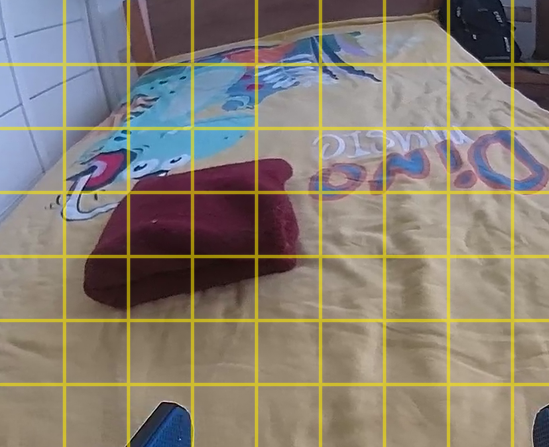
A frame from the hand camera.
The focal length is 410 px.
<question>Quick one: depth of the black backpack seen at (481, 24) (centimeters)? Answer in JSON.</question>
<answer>{"answer_cm": 147.8}</answer>
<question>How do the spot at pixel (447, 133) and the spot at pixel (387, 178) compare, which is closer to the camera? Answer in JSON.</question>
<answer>{"answer": "spot at pixel (387, 178)"}</answer>
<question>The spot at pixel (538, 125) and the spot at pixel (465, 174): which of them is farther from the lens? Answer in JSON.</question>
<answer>{"answer": "spot at pixel (538, 125)"}</answer>
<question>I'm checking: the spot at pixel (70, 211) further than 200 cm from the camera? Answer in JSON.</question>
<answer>{"answer": false}</answer>
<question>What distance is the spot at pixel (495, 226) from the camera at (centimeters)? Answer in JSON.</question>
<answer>{"answer_cm": 41.1}</answer>
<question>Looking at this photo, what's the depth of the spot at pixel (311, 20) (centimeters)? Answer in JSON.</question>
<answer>{"answer_cm": 174.9}</answer>
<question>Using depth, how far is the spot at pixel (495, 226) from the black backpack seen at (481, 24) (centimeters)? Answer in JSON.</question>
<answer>{"answer_cm": 151.5}</answer>
